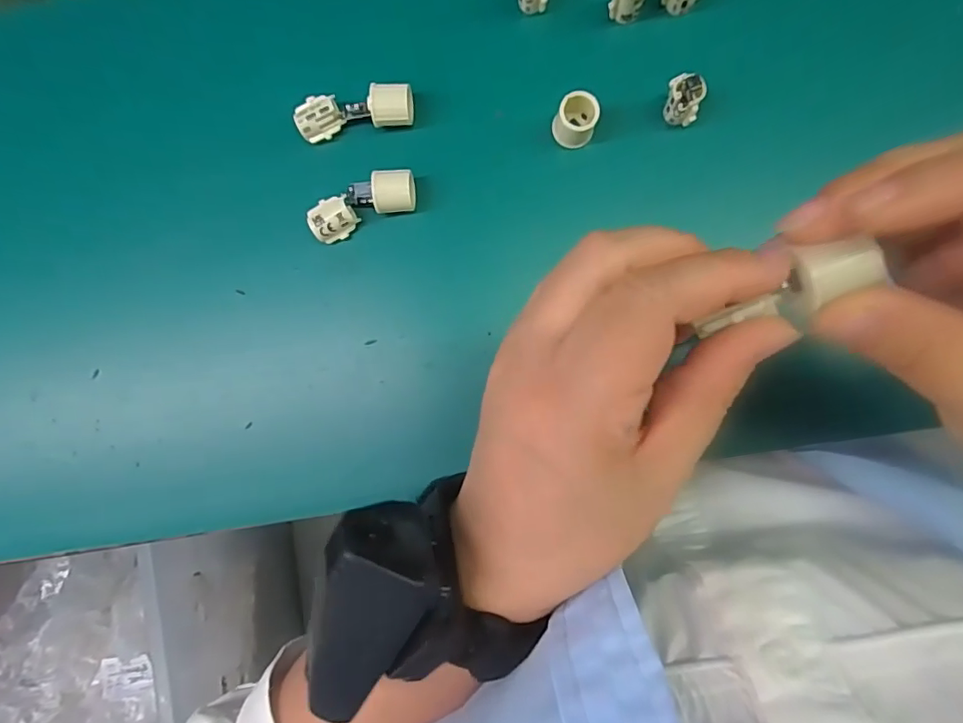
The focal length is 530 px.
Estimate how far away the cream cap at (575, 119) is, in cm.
26.0
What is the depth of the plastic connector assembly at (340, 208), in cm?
26.8
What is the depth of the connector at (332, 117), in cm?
27.0
